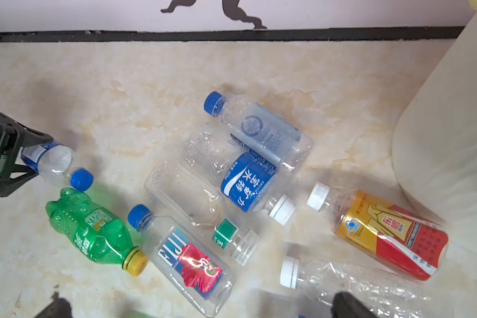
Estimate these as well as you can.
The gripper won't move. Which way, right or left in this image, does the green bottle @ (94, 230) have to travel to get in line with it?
Right.
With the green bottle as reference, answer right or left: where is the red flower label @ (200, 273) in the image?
Right.
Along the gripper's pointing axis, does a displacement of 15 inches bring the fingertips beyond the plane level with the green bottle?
Yes.
